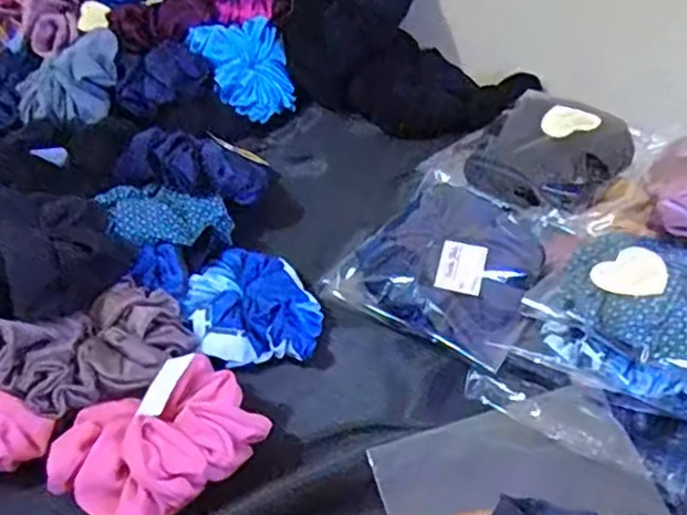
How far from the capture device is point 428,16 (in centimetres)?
75.3

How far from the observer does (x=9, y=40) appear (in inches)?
31.58

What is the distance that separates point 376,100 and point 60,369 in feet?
1.535

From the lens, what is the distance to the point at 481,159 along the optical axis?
57.9 cm

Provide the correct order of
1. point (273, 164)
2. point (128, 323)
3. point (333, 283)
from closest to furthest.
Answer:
point (128, 323) < point (333, 283) < point (273, 164)

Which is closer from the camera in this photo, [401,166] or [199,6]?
[401,166]

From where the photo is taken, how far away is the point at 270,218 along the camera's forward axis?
2.091 feet

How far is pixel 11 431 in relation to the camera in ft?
1.328

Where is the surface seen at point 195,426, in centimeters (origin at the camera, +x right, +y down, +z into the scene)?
(-8.6, 9.8, 39.5)

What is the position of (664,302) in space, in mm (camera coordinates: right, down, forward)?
(196, 28, 419)

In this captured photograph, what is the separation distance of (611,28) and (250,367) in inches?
19.67

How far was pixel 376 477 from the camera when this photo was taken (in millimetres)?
407

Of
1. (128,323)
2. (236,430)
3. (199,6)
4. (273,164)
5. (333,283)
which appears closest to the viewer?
(236,430)

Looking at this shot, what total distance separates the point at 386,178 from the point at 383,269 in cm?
21.2

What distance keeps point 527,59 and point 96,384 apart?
0.568 m

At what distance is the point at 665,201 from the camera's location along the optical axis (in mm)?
468

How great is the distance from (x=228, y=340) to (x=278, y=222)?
184mm

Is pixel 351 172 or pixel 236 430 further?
pixel 351 172

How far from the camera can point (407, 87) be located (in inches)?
29.63

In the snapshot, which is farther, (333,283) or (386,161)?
(386,161)

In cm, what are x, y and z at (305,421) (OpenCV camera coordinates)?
(-2.5, 11.1, 45.9)

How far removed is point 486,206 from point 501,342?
0.125m

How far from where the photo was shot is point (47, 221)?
0.503 m
